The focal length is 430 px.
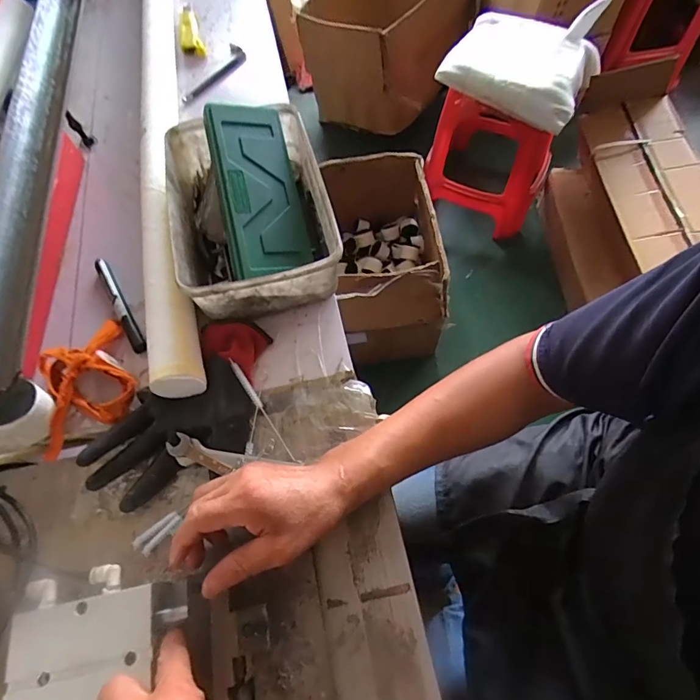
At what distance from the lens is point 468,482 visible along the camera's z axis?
0.54 meters

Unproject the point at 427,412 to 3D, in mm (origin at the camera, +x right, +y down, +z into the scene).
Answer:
(73, 59, 404)

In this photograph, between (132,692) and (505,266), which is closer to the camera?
(132,692)

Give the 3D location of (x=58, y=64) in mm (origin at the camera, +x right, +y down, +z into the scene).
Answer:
(-429, -419, 627)

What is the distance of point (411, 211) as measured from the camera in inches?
51.17

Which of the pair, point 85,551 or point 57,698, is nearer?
point 57,698

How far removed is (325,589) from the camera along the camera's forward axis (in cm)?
37.7

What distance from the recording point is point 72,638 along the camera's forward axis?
32.9 centimetres

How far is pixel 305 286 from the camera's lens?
0.45 m

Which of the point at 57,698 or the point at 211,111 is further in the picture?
the point at 211,111

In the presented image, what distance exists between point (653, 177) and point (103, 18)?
4.419ft

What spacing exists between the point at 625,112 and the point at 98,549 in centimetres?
172.2

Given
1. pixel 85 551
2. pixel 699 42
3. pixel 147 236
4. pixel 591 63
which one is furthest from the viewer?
pixel 699 42

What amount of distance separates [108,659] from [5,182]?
499mm

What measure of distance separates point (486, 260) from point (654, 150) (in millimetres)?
527

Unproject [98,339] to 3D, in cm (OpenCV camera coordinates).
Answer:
(-27.6, -1.1, 46.8)

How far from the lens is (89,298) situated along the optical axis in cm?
52.5

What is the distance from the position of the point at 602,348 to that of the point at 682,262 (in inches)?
3.01

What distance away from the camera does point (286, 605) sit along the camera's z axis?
14.34 inches

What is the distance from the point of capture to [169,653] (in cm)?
30.5

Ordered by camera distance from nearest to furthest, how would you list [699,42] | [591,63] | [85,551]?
[85,551] < [591,63] < [699,42]

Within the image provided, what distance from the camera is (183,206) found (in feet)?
1.65

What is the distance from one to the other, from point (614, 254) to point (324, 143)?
1.10 meters
